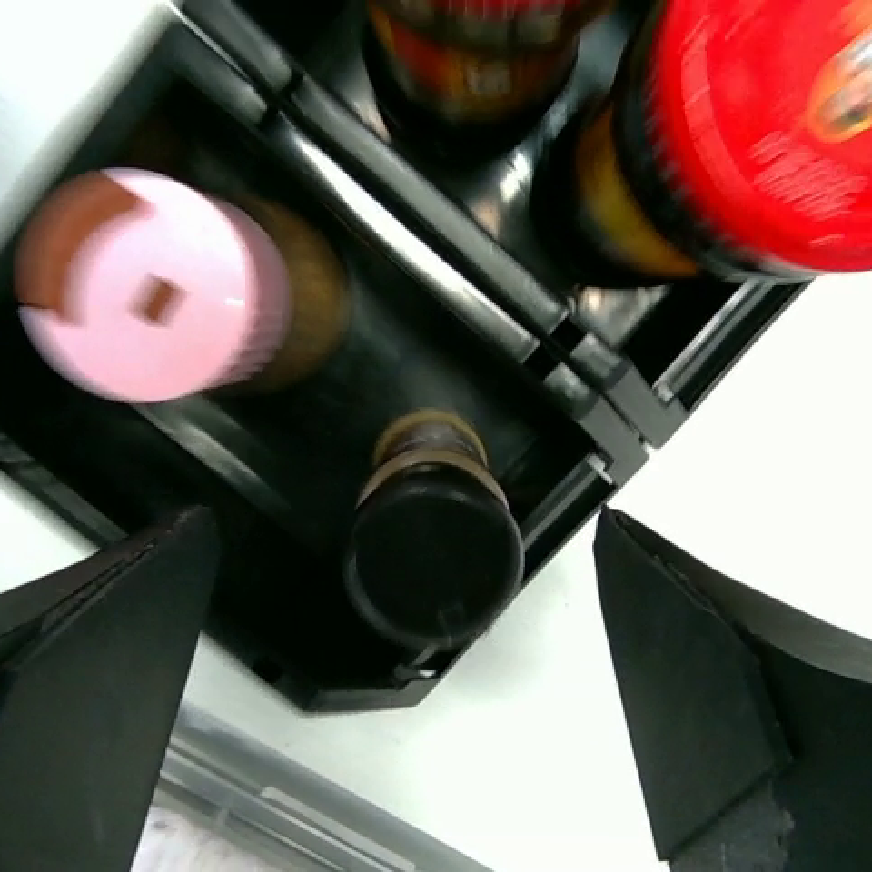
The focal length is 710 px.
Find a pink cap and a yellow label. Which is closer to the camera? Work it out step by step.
Pink cap: at (153, 289), depth ≈ 14.5 cm
Yellow label: at (605, 195), depth ≈ 17.1 cm
Comparison: 14.5 < 17.1
Answer: pink cap
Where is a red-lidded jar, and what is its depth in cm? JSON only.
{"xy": [771, 137], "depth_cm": 11.4}
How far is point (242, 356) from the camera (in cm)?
15.3
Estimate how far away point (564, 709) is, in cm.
28.3
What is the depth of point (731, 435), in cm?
26.2
